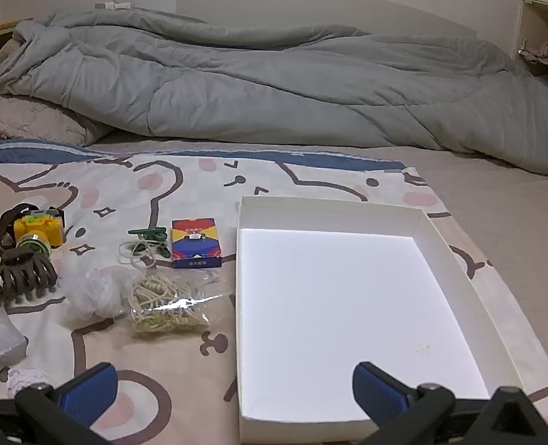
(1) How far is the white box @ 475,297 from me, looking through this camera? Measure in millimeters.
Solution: It's roughly 368 millimetres from the lens.
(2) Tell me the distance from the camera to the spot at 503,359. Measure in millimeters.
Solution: The spot at 503,359 sits about 300 millimetres away.
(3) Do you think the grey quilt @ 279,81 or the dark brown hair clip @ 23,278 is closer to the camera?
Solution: I'd say the dark brown hair clip.
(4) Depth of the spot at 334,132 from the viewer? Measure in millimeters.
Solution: Somewhere near 820 millimetres.
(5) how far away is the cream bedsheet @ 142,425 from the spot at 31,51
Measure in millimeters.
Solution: Estimated: 778 millimetres.
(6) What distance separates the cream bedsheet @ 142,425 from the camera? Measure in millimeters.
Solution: Around 247 millimetres.
